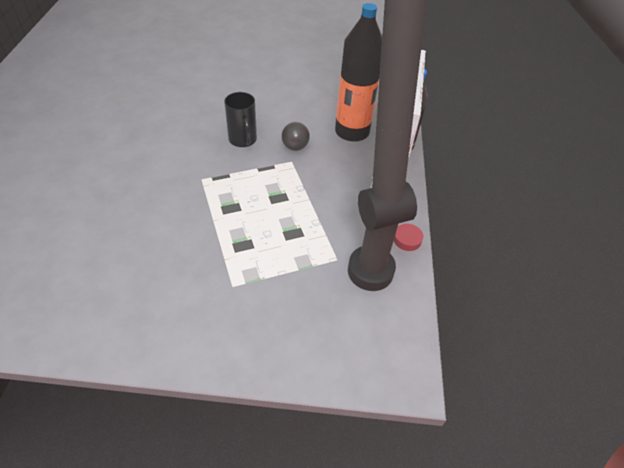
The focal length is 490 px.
- the point at (x=432, y=111) rearward offset from the ball at (x=295, y=136): 1.40 m
- closer to camera (the cap at (x=408, y=237) vs the point at (x=395, y=213)): The point at (x=395, y=213)
- the mug at (x=241, y=118) camera distance: 1.09 m
- which farther the point at (x=388, y=14) vs the point at (x=381, y=260): The point at (x=381, y=260)
- deeper of the point at (x=359, y=232) and the point at (x=129, y=130): The point at (x=129, y=130)
